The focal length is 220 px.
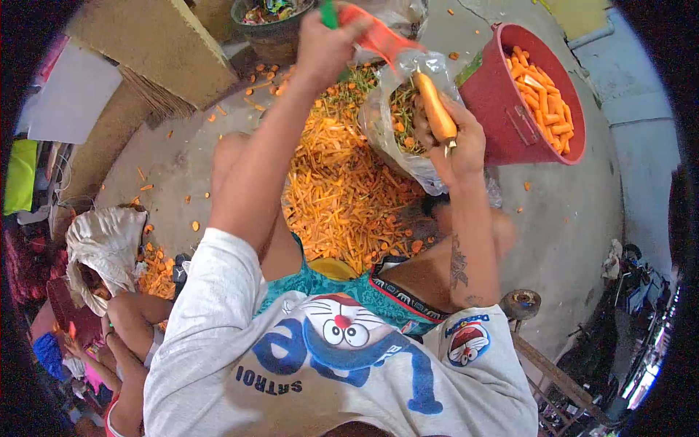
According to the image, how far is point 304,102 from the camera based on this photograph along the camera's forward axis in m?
0.231

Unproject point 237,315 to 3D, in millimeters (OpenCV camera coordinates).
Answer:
(-111, 95, 195)

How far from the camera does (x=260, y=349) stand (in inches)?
7.17

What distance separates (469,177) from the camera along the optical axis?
241mm

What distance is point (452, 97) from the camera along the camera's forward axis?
466mm

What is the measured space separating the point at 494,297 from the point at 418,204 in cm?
61.6

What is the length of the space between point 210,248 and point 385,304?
0.348 metres

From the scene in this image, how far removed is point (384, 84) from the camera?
0.502m

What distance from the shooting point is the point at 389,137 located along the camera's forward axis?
20.89 inches

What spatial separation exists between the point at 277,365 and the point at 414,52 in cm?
69.5

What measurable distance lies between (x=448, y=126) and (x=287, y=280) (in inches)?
14.51

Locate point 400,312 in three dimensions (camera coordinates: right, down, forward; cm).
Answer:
(10.8, 18.2, 41.4)

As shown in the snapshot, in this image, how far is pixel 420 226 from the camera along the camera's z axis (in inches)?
34.94

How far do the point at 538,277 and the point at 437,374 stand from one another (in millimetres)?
1424

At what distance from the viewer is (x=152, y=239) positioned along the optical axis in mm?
808

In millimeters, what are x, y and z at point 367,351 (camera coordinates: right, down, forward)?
(27, 164, 248)

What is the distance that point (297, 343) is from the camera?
222 millimetres
